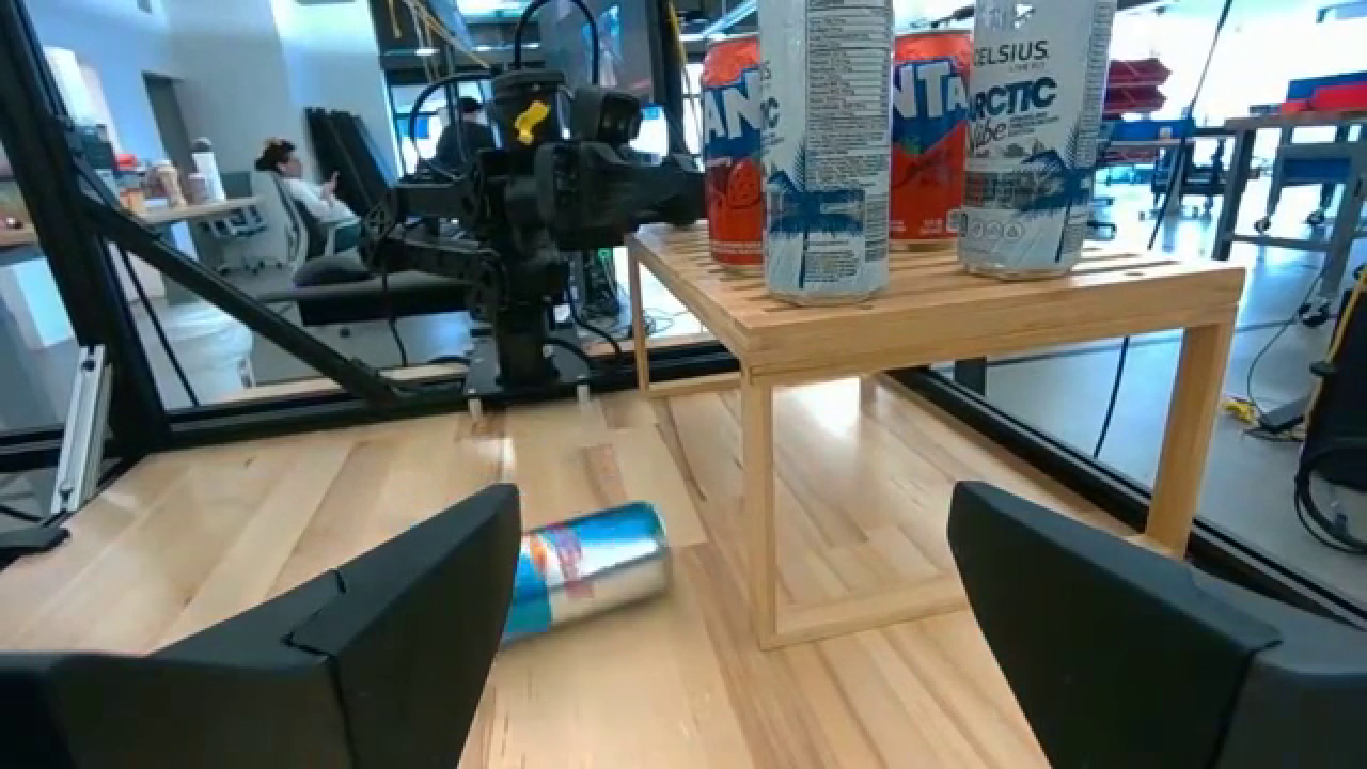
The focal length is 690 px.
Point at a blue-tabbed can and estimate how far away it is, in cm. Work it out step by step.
Location: (590, 558)
Endpoints: (565, 521), (592, 613)
Apparent span = √((592 - 565)² + (613 - 521)²) = 96 px
Real span ≈ 5.0 cm
Distance = focal length · real span / apparent span = 690 · 5.0 / 96 = 35.9 cm
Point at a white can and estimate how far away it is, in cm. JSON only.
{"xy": [1036, 95], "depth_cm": 30.2}
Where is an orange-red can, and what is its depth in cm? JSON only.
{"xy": [932, 54], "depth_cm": 38.2}
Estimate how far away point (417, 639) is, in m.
0.073
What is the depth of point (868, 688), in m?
0.318
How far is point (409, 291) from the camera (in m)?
1.066
